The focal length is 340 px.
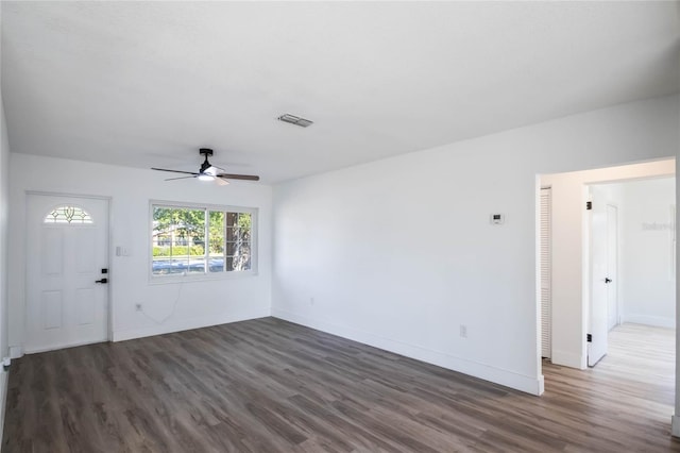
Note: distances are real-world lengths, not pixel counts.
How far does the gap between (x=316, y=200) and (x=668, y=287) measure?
21.2ft

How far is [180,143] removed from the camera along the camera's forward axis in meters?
4.00

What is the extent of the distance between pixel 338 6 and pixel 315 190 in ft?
14.3

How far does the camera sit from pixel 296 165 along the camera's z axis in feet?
17.1

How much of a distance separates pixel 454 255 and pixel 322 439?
2.41 m

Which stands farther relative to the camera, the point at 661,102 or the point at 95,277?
the point at 95,277

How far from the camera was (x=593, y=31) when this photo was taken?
188 cm

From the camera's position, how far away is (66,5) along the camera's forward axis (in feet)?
5.45

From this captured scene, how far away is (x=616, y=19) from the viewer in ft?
5.84

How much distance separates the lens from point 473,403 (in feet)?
10.4

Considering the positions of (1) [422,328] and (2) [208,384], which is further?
(1) [422,328]

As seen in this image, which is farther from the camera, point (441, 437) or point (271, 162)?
point (271, 162)

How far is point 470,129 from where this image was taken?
3.55m

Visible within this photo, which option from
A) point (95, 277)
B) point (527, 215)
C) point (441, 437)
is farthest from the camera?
point (95, 277)

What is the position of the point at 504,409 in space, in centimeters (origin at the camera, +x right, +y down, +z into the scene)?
(146, 164, 305)

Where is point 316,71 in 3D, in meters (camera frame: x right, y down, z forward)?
(-0.16, -1.04, 2.31)

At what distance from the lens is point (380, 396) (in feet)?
11.0

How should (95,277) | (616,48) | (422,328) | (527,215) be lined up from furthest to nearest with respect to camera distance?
(95,277), (422,328), (527,215), (616,48)

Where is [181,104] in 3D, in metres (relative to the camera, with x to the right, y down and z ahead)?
(-1.34, -1.03, 2.89)

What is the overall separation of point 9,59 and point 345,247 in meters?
4.16

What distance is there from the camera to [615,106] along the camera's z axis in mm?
2953

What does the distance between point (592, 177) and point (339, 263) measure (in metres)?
3.53

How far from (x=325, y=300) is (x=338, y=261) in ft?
2.45
